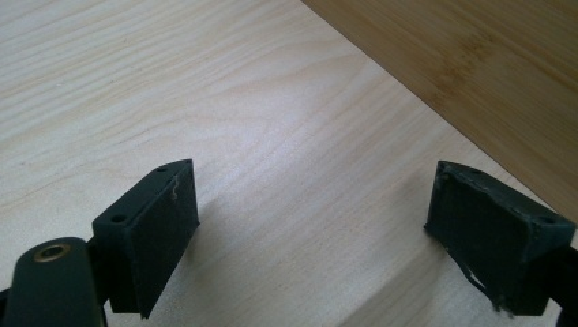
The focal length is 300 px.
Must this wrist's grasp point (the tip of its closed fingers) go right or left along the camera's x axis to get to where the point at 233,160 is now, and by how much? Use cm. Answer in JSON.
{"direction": "left", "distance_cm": 3.1}

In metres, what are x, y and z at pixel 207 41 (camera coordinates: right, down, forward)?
(-0.039, -0.059, 0.143)

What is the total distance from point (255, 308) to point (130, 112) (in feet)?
0.303

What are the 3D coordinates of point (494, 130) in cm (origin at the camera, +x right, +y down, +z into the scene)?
(7.4, -1.2, 10.5)

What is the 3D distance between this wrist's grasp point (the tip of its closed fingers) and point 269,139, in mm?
24

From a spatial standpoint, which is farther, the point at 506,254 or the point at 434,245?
the point at 434,245

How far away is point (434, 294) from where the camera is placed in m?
0.090

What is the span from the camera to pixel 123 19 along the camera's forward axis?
152 mm

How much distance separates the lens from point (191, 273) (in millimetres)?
92

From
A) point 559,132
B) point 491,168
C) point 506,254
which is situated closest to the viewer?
point 506,254

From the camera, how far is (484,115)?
10.5 cm

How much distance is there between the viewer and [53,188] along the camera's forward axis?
0.106 meters

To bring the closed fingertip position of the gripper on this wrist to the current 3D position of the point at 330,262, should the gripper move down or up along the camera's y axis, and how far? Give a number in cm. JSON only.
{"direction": "down", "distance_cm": 2.5}

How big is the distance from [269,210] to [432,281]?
5.7cm

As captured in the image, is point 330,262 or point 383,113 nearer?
point 330,262

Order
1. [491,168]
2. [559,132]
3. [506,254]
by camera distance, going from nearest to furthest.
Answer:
[506,254] < [559,132] < [491,168]

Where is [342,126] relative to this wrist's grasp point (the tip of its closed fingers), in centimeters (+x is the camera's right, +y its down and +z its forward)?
(1.2, -2.2, 0.7)

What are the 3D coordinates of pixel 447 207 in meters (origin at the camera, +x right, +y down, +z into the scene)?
(0.044, 0.012, 0.081)

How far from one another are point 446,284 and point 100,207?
4.62 inches

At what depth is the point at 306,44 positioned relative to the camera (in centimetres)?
14.2

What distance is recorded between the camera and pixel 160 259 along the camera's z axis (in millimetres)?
71

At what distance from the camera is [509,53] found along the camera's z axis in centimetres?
8.8

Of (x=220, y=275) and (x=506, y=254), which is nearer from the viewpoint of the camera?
(x=506, y=254)

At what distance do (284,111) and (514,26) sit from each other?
7.9 cm

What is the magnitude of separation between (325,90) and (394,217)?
6.0 centimetres

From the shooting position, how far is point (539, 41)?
0.080 meters

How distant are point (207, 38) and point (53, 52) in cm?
7.3
